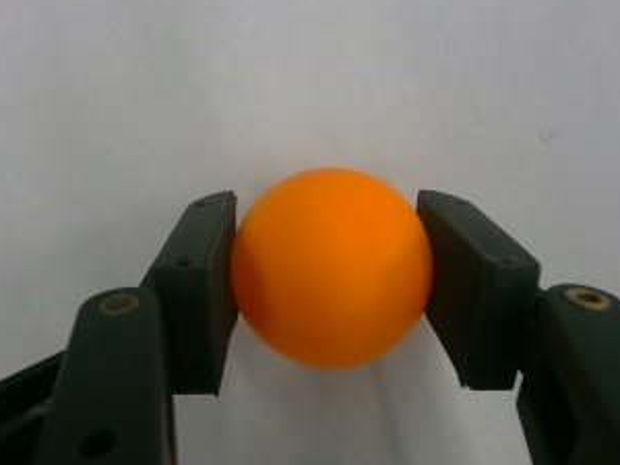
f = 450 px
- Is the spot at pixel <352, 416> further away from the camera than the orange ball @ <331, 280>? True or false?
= true
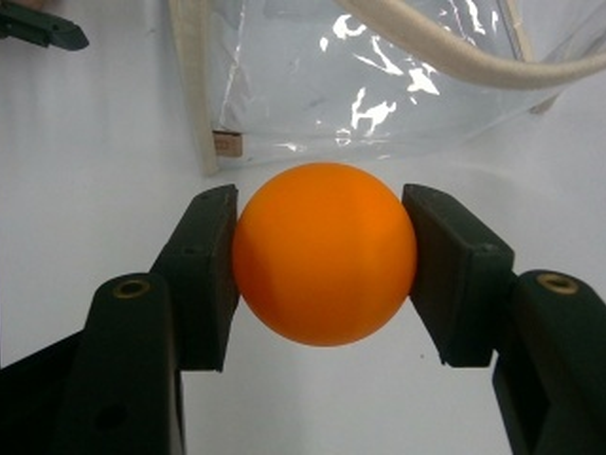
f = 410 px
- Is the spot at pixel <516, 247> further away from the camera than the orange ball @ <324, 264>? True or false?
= true
